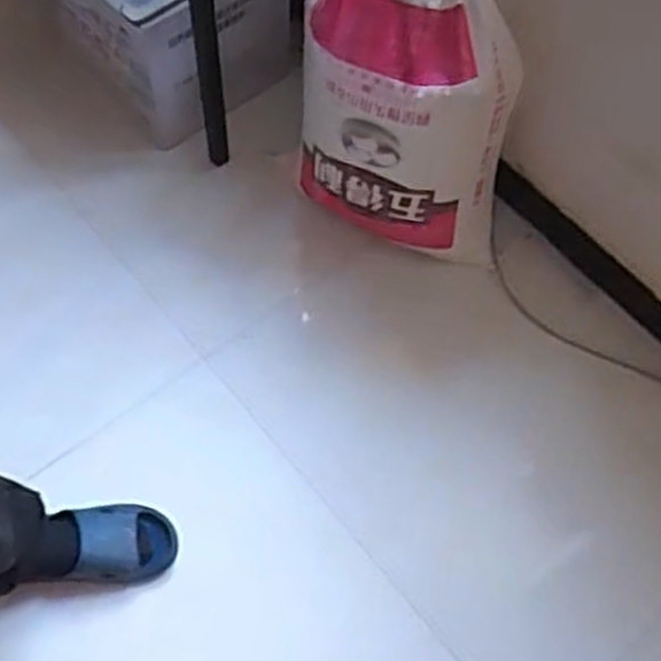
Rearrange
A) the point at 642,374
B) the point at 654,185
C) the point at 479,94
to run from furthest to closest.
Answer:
the point at 642,374, the point at 654,185, the point at 479,94

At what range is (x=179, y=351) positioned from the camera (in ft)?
5.074

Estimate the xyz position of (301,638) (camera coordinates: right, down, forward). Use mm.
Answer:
(-49, 513, 1393)

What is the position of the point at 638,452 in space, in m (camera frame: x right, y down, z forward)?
(0.583, 0.231, 1.597)

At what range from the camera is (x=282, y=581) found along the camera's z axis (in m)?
1.434

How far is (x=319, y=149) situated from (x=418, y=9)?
1.092 ft

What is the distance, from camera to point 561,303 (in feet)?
5.282

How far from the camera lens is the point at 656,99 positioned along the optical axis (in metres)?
1.311

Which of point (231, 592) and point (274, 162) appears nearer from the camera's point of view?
point (231, 592)

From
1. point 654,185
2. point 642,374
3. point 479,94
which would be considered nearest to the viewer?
point 479,94

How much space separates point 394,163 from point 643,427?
0.700m

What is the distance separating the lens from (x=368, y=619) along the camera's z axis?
138.6cm

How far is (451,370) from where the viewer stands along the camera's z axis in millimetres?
1632

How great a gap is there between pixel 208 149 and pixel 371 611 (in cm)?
91.8

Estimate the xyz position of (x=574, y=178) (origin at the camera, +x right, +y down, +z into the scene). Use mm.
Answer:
(437, -273, 1512)

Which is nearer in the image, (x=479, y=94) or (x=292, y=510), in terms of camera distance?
(x=479, y=94)

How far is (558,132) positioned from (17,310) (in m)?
1.115

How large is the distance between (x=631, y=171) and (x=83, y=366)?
1074mm

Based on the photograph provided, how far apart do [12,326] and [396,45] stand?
3.239 ft

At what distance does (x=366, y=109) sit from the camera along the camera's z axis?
132.9 cm

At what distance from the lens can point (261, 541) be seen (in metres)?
1.462

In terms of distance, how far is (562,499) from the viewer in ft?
5.286

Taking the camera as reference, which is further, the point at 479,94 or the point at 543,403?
the point at 543,403
